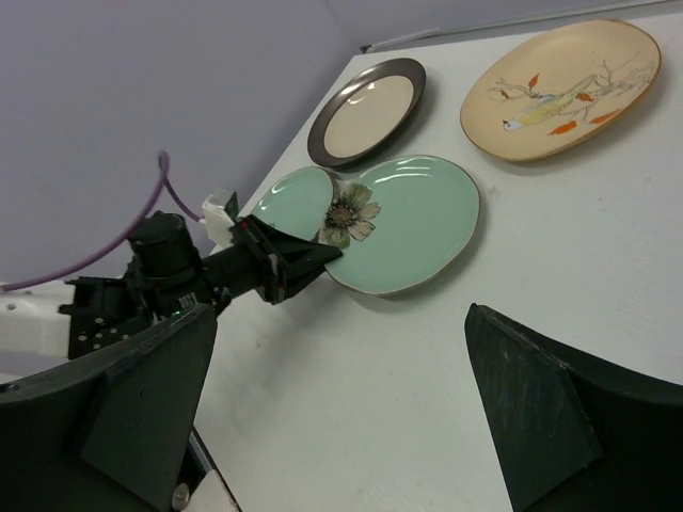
From the hand's current position, the glossy round mint plate at (401, 221) is to the right.
The glossy round mint plate at (401, 221) lies at roughly 516mm from the camera.
